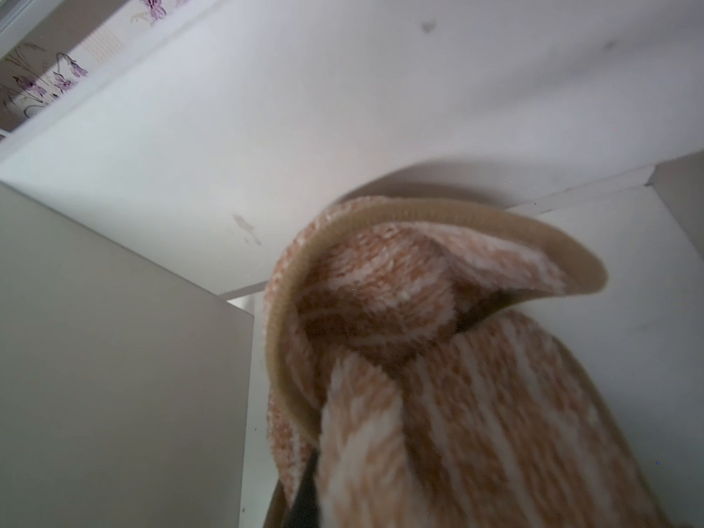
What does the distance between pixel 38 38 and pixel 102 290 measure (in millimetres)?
382

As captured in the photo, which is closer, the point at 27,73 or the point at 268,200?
the point at 268,200

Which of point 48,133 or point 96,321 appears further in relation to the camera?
point 96,321

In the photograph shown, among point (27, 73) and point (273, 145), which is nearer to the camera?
point (273, 145)

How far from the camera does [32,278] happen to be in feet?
0.251

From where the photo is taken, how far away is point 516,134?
0.227 feet

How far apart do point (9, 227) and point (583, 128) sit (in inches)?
5.65

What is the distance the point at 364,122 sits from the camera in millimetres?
63

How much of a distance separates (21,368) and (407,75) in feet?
0.382

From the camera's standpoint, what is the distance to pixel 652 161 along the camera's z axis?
8.6 centimetres

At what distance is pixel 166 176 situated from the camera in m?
0.076

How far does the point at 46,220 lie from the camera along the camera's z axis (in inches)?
3.16

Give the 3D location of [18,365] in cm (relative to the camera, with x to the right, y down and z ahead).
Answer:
(-8.9, 2.5, 7.4)

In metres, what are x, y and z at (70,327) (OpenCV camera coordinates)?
(-0.084, 0.017, 0.084)

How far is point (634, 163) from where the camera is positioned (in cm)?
8.4

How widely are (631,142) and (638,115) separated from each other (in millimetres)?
11

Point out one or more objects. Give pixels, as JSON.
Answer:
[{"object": "bunched cloth", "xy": [439, 365]}, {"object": "compartment floor", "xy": [668, 297]}, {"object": "divider", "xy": [74, 365]}]

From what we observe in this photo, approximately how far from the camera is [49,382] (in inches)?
3.13
